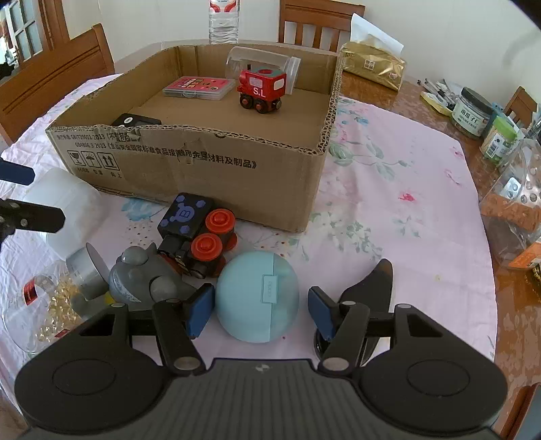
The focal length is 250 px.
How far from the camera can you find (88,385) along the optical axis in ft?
0.130

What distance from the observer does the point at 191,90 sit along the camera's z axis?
28.1 centimetres

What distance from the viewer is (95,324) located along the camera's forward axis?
69 millimetres

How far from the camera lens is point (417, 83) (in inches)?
17.43

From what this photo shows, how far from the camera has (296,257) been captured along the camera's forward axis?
0.179 m

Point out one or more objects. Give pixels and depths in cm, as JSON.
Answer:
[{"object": "gold tissue pack", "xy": [372, 64], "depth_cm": 36.4}, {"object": "grey toy", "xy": [145, 278], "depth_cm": 12.8}, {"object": "light-blue round case", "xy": [257, 296], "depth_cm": 12.7}]

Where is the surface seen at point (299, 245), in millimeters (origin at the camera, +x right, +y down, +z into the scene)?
(27, 10, 185)

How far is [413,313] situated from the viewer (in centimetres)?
7.8

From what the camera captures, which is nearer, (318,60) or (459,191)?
(459,191)

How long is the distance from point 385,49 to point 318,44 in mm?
798

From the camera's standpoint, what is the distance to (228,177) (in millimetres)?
153

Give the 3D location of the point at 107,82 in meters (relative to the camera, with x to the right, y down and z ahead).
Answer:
(-0.313, -0.303, 0.370)

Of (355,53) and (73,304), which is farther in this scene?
(355,53)

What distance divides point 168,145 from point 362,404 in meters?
0.158

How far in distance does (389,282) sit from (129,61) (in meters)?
0.720

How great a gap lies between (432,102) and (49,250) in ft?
2.059

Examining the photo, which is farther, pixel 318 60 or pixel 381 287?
pixel 318 60

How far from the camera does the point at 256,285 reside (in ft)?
0.425
